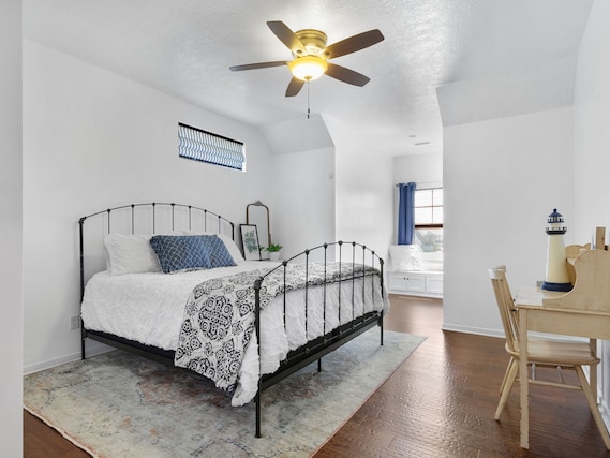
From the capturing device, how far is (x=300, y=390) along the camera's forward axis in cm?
257

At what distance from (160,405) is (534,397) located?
8.31 feet

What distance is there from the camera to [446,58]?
3.30 meters

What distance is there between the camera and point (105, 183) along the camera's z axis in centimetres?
343

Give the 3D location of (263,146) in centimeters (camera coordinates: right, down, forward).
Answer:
(-66, -130, 561)

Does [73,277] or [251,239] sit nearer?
[73,277]

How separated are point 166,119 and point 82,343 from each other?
2475 millimetres

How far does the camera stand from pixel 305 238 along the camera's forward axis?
17.9 ft

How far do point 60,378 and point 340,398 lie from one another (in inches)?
85.4

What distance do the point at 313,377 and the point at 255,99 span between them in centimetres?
313

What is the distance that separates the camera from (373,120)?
508cm

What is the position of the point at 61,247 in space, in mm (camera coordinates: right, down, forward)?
(-2144, 160, 3080)

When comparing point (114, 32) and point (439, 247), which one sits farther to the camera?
point (439, 247)

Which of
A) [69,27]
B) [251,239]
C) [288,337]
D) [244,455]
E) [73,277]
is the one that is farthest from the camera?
[251,239]

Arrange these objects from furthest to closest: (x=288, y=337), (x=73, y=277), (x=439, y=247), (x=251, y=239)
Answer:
(x=439, y=247), (x=251, y=239), (x=73, y=277), (x=288, y=337)

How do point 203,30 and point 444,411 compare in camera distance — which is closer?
point 444,411

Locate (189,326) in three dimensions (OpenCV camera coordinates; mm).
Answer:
(-724, 609, 2214)

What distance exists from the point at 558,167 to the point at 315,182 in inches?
114

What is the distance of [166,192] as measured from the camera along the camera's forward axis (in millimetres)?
4025

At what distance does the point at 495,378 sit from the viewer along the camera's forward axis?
2.88 m

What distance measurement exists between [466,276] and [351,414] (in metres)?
2.64

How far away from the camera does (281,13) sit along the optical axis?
2.54 m

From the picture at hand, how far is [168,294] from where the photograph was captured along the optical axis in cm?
243
